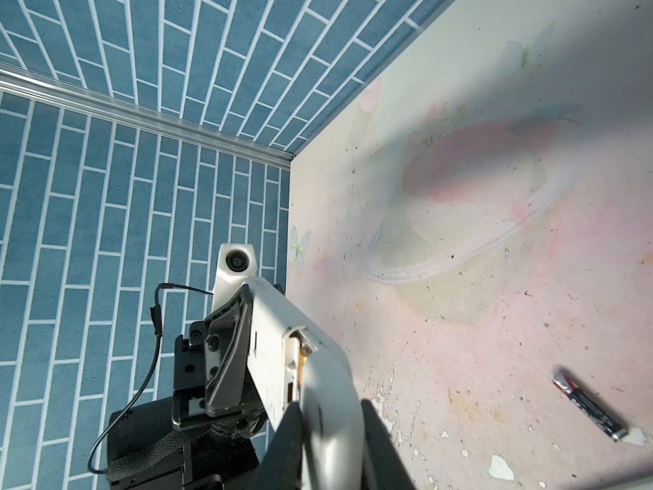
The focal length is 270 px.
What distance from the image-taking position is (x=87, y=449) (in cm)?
48.6

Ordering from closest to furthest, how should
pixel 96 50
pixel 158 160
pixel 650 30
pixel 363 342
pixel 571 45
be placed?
pixel 650 30 → pixel 571 45 → pixel 363 342 → pixel 96 50 → pixel 158 160

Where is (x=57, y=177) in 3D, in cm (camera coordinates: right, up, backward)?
(-50.6, 11.7, -52.3)

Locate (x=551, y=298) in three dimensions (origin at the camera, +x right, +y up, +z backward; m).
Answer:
(0.178, -0.040, -0.217)

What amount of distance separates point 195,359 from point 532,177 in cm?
31.1

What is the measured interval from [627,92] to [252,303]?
0.29 meters

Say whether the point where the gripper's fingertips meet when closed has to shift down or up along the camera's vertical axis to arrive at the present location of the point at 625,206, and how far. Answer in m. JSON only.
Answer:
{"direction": "up", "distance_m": 0.079}

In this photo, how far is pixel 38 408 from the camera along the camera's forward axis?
1.514ft

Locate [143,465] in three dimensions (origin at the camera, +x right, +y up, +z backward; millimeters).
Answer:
(-147, -165, -212)

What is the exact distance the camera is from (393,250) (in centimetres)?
37.2

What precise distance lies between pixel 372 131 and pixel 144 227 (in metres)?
0.50

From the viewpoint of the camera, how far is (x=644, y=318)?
0.573ft

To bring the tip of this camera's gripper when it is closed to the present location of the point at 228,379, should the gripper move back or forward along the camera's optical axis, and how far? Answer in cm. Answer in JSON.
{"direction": "forward", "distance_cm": 8.6}

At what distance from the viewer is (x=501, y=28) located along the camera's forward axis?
0.924ft

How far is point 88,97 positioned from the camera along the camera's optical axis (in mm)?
547

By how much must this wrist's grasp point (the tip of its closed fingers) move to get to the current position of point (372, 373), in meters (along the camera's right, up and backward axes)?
(0.065, -0.114, -0.287)

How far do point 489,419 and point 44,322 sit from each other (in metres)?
0.69

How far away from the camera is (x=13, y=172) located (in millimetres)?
493

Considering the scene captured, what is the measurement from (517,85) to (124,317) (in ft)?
2.29

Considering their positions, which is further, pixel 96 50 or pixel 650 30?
pixel 96 50

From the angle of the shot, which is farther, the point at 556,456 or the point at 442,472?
the point at 442,472

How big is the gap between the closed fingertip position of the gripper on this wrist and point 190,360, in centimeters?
15.6

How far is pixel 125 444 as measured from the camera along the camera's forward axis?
0.21 meters

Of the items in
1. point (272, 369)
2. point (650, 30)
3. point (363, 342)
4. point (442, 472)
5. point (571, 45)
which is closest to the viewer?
point (272, 369)

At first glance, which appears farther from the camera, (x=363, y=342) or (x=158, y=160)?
(x=158, y=160)

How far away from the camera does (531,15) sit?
25.9 centimetres

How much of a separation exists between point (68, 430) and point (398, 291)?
0.62 meters
